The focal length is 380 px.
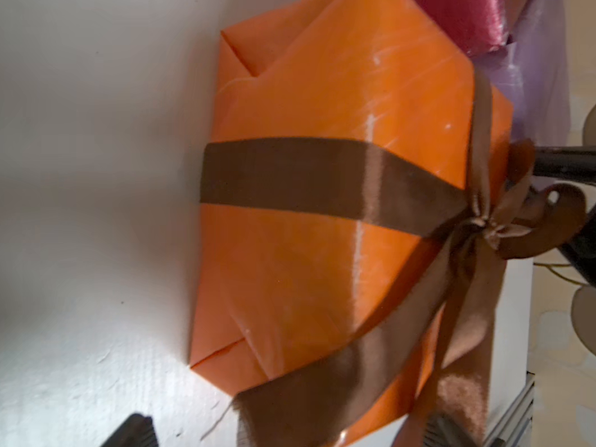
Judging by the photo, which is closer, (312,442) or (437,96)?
(312,442)

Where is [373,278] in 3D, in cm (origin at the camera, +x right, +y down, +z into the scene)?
(2.2, 1.5, 11.1)

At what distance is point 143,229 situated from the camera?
13.8 centimetres

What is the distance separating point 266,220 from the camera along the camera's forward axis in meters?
0.120

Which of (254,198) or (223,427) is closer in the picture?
(254,198)

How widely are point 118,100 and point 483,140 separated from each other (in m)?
0.141

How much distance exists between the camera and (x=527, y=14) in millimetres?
225

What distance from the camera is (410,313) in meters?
0.121

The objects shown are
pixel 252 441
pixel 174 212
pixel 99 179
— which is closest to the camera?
pixel 252 441

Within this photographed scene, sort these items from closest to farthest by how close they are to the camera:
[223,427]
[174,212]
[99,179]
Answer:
[99,179] → [174,212] → [223,427]

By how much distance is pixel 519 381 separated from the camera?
0.589 meters

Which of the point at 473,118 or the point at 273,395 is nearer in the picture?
the point at 273,395

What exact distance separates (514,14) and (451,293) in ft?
0.516

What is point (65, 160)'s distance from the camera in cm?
11.8

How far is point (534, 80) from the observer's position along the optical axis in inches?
9.11

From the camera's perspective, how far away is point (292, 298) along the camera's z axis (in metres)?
0.116

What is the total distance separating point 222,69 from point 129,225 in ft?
0.226

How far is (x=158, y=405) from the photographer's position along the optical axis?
0.485ft

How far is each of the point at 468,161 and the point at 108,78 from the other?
0.447ft

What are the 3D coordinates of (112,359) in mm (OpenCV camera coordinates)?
(-66, 45, 133)

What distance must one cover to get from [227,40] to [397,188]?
8.9cm

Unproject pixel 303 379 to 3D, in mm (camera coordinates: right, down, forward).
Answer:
(2, 41, 107)
